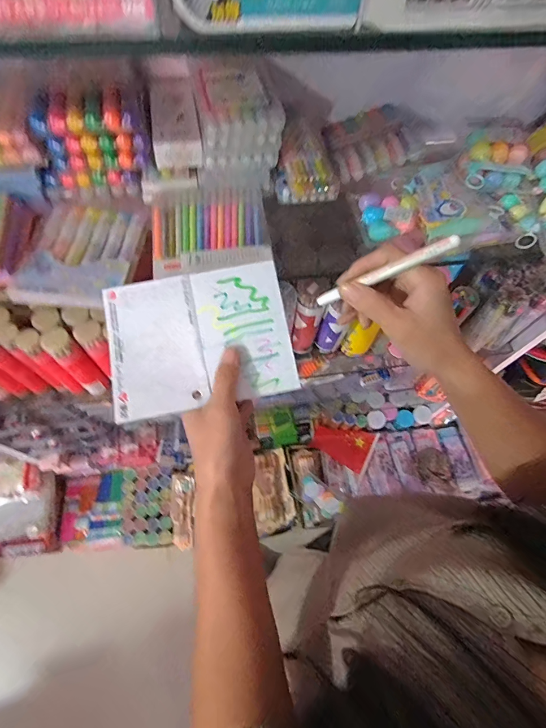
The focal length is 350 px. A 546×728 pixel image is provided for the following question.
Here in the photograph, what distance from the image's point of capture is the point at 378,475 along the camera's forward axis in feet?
3.706

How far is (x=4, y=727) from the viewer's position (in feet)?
4.007

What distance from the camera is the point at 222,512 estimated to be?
28.0cm

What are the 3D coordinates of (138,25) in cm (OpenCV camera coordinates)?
(-8.3, -20.9, 21.7)

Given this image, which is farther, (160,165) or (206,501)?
(160,165)

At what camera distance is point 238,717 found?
25.0 centimetres

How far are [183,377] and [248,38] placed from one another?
0.821 feet

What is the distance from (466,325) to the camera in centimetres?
70.5

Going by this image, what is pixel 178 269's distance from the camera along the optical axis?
1.347 ft

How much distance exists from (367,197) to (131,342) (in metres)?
0.377

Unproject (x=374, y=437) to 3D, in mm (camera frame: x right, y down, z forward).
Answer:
(340, 247, 1178)

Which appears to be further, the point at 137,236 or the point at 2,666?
the point at 2,666

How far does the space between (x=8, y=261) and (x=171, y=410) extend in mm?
281

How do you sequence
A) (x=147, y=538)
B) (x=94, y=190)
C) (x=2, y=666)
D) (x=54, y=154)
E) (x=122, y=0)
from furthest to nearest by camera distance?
1. (x=2, y=666)
2. (x=147, y=538)
3. (x=94, y=190)
4. (x=54, y=154)
5. (x=122, y=0)

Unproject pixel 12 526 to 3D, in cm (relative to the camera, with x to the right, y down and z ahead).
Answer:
(-74.8, 46.7, 100.9)

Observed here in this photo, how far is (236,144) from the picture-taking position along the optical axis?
43.4 cm

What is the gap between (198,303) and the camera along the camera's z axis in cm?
32.6

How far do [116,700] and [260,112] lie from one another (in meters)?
1.957

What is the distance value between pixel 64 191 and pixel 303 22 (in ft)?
1.254

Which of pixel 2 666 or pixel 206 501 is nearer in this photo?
pixel 206 501

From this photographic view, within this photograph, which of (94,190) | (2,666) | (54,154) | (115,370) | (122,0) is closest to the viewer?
(122,0)

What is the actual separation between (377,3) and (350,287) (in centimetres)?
18.0

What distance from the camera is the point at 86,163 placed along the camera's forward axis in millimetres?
432
